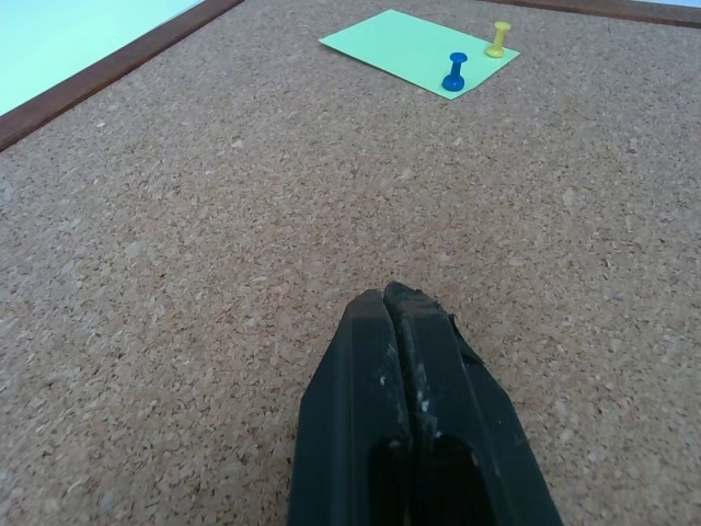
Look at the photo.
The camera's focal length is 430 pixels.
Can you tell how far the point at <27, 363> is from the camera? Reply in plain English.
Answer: It's roughly 10.2 centimeters from the lens.
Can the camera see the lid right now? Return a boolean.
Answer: False
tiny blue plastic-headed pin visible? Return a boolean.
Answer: True
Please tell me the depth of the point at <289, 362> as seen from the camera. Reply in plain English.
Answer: The depth is 10.0 centimeters.
